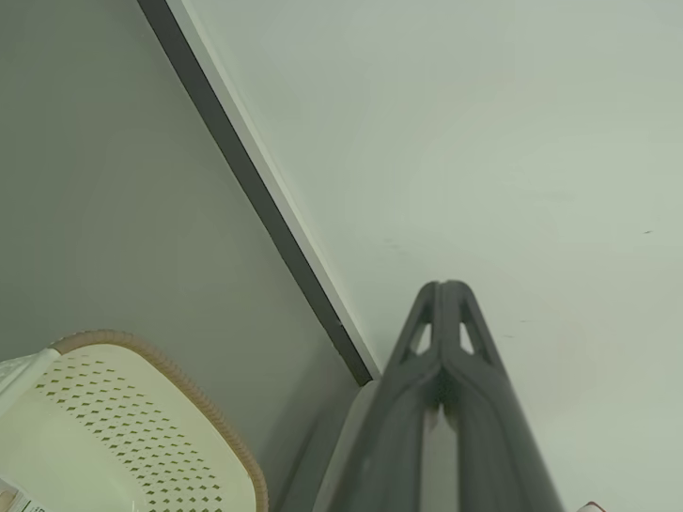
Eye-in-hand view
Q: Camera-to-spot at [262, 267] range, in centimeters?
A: Relative to the camera, the spot at [262, 267] sits at a depth of 81.6 centimetres.
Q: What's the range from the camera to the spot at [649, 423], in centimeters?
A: Measured from the camera, the spot at [649, 423] is 71.6 centimetres away.
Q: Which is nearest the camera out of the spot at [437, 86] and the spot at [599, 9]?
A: Between the spot at [437, 86] and the spot at [599, 9], the one that comes first in depth is the spot at [599, 9].
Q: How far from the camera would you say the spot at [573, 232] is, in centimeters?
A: Looking through the camera, the spot at [573, 232] is about 62.0 centimetres away.
